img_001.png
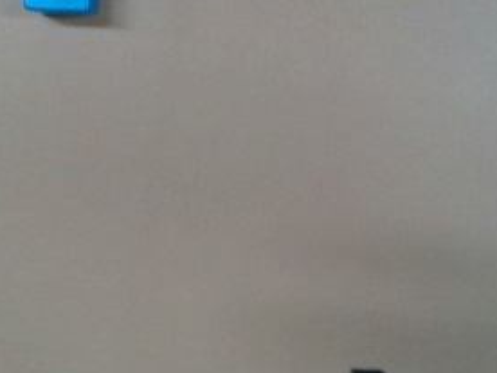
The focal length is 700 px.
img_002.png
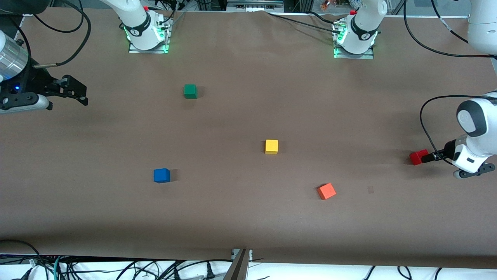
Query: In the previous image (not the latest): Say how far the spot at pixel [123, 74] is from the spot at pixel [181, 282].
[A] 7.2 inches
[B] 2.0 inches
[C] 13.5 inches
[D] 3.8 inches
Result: [A]
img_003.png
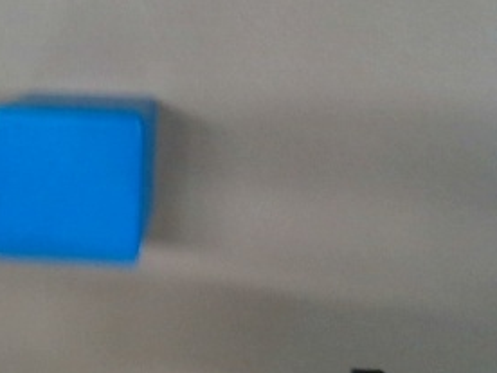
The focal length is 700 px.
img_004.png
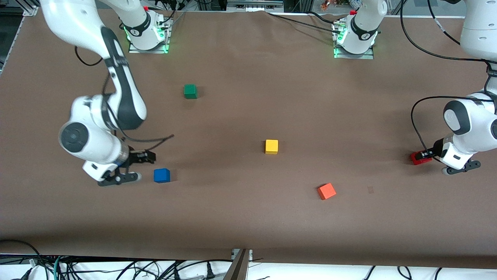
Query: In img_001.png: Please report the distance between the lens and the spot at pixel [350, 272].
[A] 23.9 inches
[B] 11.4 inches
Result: [A]
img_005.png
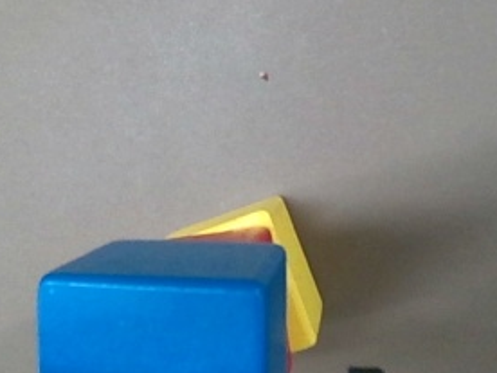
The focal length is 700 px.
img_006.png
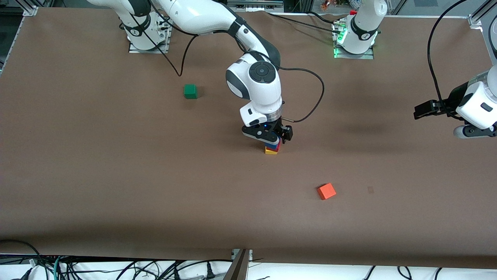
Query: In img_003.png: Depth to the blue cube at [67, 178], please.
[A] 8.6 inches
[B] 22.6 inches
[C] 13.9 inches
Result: [A]
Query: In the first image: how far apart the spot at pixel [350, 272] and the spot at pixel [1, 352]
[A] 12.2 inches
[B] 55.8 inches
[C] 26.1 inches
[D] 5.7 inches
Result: [A]
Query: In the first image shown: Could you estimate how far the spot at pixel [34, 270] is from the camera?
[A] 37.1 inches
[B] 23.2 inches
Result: [B]
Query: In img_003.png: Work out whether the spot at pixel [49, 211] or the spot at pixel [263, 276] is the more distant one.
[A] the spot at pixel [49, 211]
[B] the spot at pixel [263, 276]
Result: [B]
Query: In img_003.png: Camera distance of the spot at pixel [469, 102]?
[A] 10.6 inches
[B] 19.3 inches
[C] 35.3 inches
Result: [A]
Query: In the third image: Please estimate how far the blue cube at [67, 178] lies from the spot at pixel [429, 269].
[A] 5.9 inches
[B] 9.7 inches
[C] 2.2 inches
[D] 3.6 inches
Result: [A]
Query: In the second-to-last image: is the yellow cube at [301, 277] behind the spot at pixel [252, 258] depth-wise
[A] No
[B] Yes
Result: [B]
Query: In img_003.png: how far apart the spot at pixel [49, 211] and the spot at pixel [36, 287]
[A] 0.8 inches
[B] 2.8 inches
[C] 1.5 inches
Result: [B]
